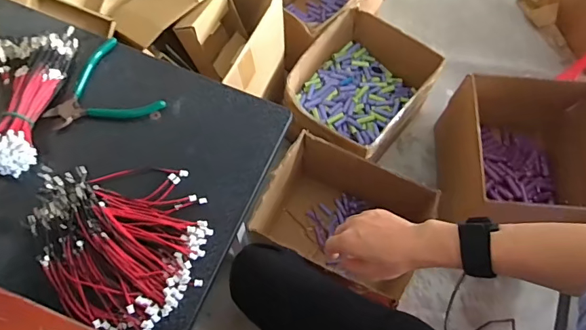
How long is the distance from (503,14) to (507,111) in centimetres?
66.3

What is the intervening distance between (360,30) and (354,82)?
160 mm

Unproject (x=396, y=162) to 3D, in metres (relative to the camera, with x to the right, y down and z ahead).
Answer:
(0.328, -0.008, 1.342)

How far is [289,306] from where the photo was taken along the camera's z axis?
0.655 meters

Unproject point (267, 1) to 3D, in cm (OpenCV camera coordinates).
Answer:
(-5.7, -36.4, 94.2)

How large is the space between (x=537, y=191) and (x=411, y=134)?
1.276ft

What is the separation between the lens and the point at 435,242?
1.368ft

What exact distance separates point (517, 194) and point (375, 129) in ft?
1.439

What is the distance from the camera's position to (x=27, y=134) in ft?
1.436

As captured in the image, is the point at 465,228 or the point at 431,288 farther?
the point at 431,288

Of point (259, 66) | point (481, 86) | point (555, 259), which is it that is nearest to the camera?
point (555, 259)

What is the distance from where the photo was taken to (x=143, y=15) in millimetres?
967

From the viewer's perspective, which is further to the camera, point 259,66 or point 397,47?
point 397,47

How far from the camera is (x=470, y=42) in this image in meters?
1.547

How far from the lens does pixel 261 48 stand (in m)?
0.944

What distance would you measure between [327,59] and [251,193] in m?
0.933

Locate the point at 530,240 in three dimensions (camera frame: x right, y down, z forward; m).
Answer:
(0.214, 0.068, 0.380)

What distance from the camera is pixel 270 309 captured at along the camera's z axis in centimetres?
68.0

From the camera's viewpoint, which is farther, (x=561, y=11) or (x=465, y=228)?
(x=561, y=11)

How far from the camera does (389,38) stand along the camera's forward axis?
3.945 feet

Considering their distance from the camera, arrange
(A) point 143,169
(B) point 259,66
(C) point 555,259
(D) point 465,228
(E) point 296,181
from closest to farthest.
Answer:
1. (C) point 555,259
2. (D) point 465,228
3. (A) point 143,169
4. (B) point 259,66
5. (E) point 296,181

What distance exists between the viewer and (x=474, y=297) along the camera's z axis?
47.92 inches

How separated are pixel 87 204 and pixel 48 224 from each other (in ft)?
0.148
